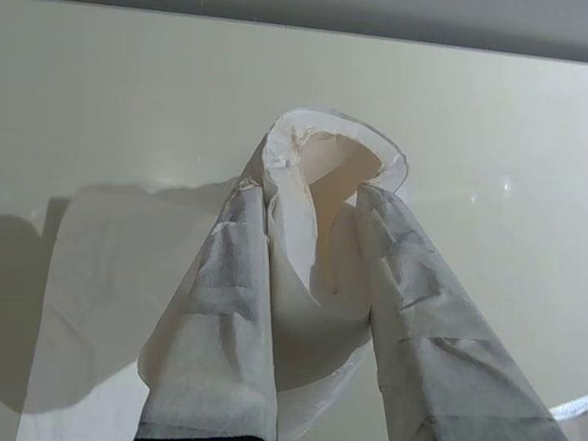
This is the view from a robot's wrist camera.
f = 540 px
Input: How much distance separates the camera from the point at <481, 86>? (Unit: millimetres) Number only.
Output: 490
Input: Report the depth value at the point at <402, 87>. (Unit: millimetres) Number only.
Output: 444
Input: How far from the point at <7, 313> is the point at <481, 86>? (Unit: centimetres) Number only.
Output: 42.2
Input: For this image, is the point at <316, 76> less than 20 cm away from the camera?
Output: no
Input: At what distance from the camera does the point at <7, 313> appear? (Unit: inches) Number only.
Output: 11.0
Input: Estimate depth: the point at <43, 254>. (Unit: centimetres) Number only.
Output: 29.3
